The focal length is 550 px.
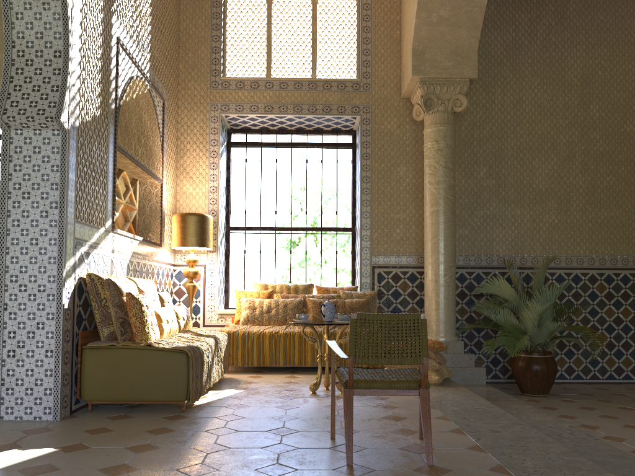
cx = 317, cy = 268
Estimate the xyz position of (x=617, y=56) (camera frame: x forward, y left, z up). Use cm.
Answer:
(1124, -615, 435)

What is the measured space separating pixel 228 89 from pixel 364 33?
2.99 metres

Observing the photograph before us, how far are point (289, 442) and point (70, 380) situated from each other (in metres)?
2.72

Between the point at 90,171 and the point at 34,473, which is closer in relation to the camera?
the point at 34,473

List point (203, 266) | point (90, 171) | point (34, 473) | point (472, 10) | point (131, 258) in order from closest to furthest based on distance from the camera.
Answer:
point (34, 473)
point (90, 171)
point (131, 258)
point (472, 10)
point (203, 266)

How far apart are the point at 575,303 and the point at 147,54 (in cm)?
917

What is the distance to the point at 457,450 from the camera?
4.78m

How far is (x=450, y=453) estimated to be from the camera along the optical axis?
15.4 ft

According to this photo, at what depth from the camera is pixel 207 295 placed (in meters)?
10.8

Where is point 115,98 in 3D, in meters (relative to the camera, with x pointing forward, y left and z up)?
(7.44, 2.74, 2.30)

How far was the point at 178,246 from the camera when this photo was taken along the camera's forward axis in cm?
978

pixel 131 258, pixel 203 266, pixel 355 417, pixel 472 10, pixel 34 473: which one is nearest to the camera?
pixel 34 473

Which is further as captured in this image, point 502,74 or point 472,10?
point 502,74

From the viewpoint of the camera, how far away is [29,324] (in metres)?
5.81

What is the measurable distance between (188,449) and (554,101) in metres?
10.0

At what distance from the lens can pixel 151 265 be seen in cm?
925

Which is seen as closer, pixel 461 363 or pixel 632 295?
pixel 461 363

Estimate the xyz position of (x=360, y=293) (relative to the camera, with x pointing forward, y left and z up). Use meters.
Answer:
(10.48, -0.82, -0.47)

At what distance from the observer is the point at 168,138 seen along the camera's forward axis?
10275mm

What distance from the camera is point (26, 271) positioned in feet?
19.1

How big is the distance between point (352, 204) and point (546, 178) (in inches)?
157

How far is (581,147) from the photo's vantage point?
11.1 metres

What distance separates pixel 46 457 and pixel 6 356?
176 centimetres
